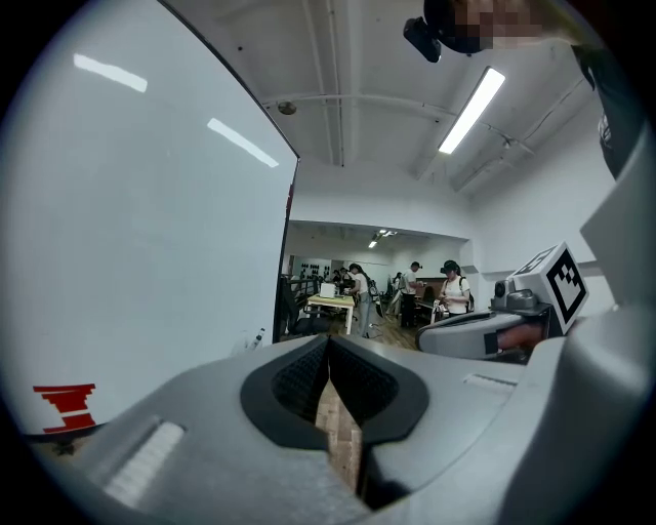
[request] What's the 3D distance the spot at x=395, y=205 to the spot at x=444, y=257?
[reply] Around 2.12 m.
[request] I'm wondering how far the spot at x=433, y=347 is from the spot at x=256, y=244.
[reply] The distance is about 0.51 m.
[request] how far away is the spot at x=424, y=228 from the camera in this shot
[reply] I'd say 2.57 m.
[request] I want the depth gap: how far behind the spot at x=444, y=257 is the spot at x=370, y=251?
[reply] 1.29 m, approximately.
[request] If I'm looking through this camera, how far away is the spot at x=256, y=244?
[reply] I'd say 0.48 m.
[request] How far into the scene is the spot at x=463, y=189, counting from the camera?
[reply] 2.39 m, roughly.
[request] Find the distance between the spot at x=395, y=205 and the camera.
[reply] Roughly 2.66 m from the viewpoint.
[request] Tell me the distance between the camera and the spot at x=433, y=347.
[reply] Close to 0.12 m.
